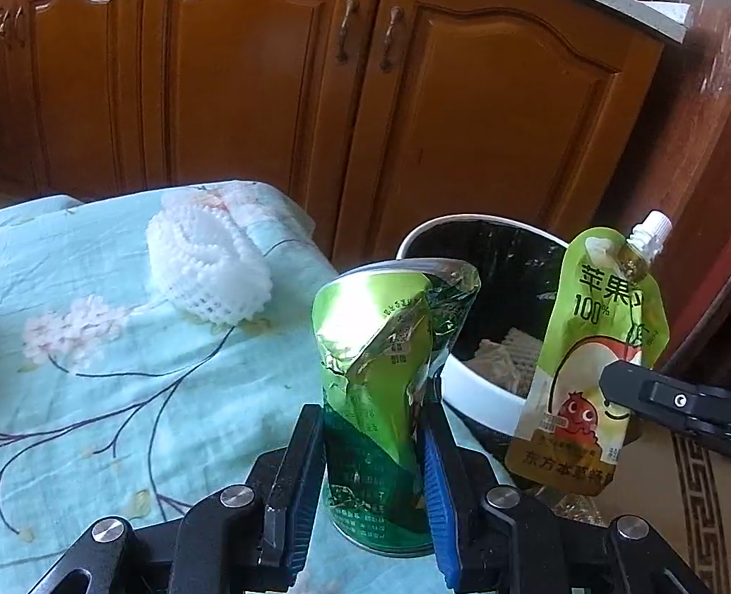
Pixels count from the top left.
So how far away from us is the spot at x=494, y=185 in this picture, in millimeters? 722 millimeters.
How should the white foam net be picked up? Pinch it lightly; it's soft.
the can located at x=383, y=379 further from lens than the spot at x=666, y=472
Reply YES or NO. NO.
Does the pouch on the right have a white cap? Yes, the pouch has a white cap.
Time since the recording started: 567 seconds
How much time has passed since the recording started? 567 seconds
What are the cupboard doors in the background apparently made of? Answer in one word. Wood
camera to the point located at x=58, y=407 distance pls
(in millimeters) 185 millimeters.
